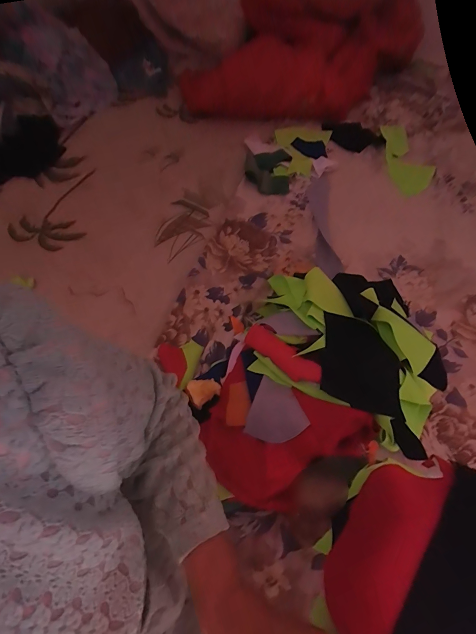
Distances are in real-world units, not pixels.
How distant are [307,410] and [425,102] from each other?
106.5cm

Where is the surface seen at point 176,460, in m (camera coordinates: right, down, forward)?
(-0.057, 0.132, 0.295)

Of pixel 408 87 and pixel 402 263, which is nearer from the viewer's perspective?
pixel 402 263

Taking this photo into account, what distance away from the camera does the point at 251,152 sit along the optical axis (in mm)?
804

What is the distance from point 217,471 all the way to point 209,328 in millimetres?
268

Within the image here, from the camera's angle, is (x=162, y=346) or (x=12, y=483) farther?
(x=162, y=346)

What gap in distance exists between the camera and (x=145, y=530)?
0.35 metres

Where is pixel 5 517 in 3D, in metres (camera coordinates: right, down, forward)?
(-0.106, 0.091, 0.145)

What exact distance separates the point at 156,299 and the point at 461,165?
0.92 meters

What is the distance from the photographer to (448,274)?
2.376ft

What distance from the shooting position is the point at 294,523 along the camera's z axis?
498mm

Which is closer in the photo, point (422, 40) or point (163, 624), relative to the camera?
point (163, 624)

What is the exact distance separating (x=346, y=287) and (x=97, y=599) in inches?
24.19

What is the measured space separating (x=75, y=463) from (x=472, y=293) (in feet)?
2.65

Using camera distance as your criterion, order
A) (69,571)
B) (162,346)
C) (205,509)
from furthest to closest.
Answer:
(162,346), (205,509), (69,571)

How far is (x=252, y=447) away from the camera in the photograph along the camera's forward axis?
1.612ft

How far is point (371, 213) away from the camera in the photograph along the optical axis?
80.3cm

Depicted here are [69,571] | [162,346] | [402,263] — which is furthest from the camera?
[402,263]

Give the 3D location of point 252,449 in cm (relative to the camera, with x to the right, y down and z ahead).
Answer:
(2.3, 20.3, 48.9)

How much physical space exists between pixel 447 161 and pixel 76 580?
1.16 meters

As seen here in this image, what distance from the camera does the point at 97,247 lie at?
28.63 inches

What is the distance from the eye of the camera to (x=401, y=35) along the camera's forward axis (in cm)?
96.1

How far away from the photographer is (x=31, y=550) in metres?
0.16
